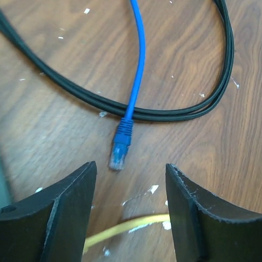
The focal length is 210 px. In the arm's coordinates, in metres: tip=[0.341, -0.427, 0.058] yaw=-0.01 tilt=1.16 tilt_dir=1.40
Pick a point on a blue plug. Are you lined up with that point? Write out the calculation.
Blue plug: pixel (118, 152)
Spot straight below the gripper: (114, 173)
Offset right in the picture ≈ 0.000 m
Offset up in the picture ≈ 0.016 m
Picture right, in the arm's axes = (cos(yaw), sin(yaw)) = (cos(-0.01), sin(-0.01)) = (1.000, -0.010)
Picture up, in the arm's axes = (-sin(yaw), cos(yaw)) = (0.010, 1.000)
Move = offset right × picture right + offset up × picture up = 0.000 × (1.000, -0.010) + 0.016 × (0.010, 1.000) = (0.000, 0.016) m
Goal = tip + move = (0.341, -0.427) + (0.000, 0.016) = (0.341, -0.411) m
Length of the move = √(0.000² + 0.016²) = 0.016 m
Lined up (within 0.02 m)? 0.016 < 0.02, so yes
